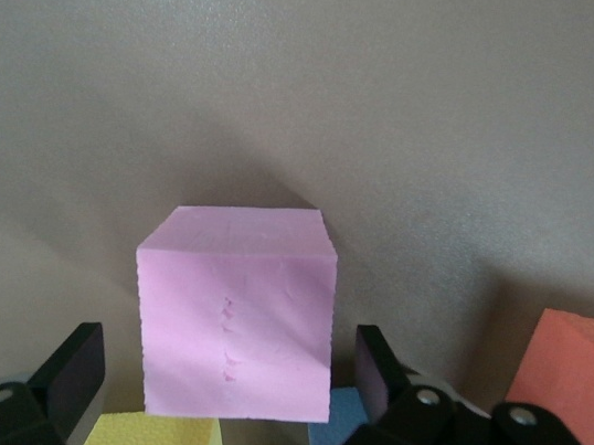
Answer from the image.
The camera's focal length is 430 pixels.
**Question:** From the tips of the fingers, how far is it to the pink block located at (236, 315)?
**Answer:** Estimated at 3.7 centimeters.

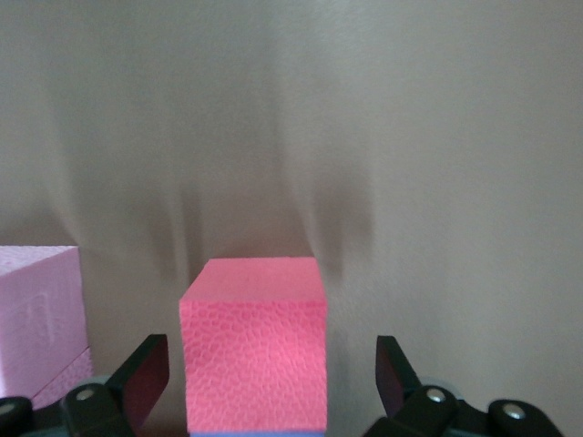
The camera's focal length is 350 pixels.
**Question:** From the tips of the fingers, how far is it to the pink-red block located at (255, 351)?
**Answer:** Estimated at 2.7 centimeters.

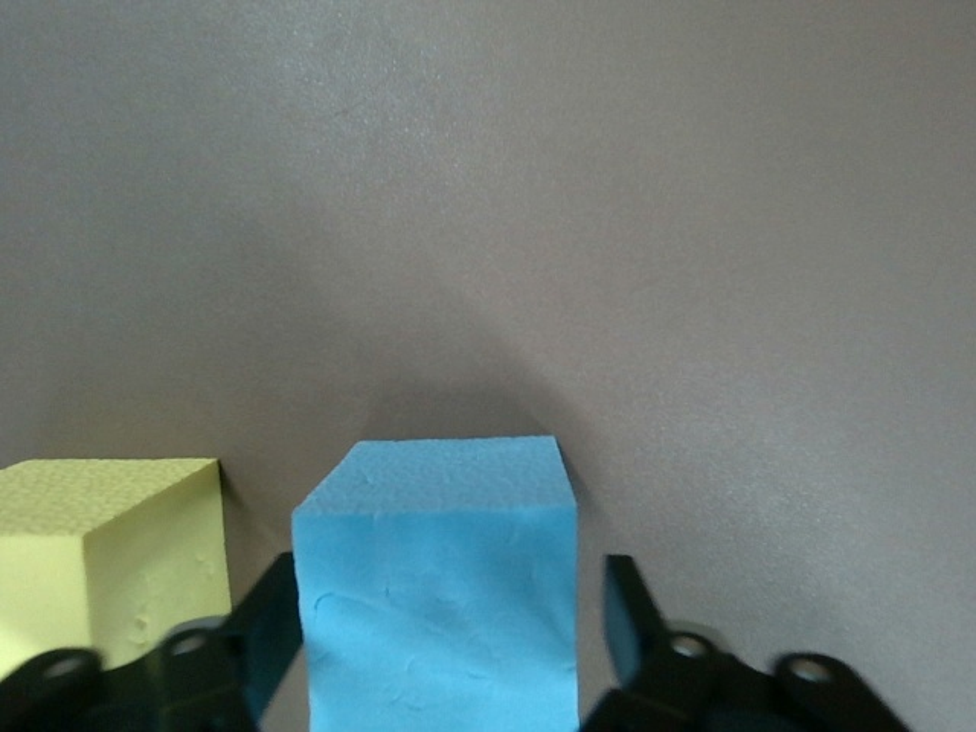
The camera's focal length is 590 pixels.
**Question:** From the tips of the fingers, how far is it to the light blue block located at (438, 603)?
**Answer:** Estimated at 4.4 centimeters.

